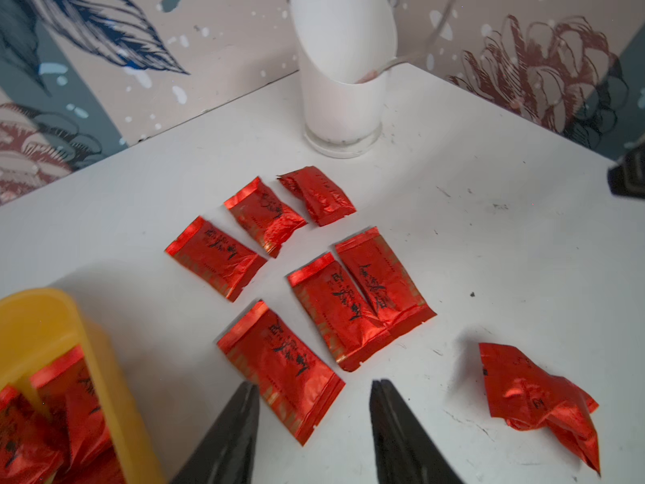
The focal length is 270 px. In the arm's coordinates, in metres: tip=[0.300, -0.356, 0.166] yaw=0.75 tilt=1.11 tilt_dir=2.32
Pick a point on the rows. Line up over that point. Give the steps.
Rows: pixel (281, 368)
Going straight down, the gripper lands at: (319, 424)
Offset right in the image ≈ -0.032 m
Offset up in the image ≈ 0.036 m
Image right, in the arm's axes = (cos(yaw), sin(yaw)) = (cos(0.75), sin(0.75)) = (0.732, 0.682)
Image up, in the arm's axes = (-sin(yaw), cos(yaw)) = (-0.682, 0.732)
Move = offset right × image right + offset up × image up = -0.032 × (0.732, 0.682) + 0.036 × (-0.682, 0.732) = (-0.048, 0.005) m
Target = tip + move = (0.300, -0.356) + (-0.048, 0.005) = (0.252, -0.351) m
Length of the move = √((-0.048)² + 0.005²) = 0.048 m
Lined up before the move (within 0.02 m)? 0.048 ≥ 0.02, so no
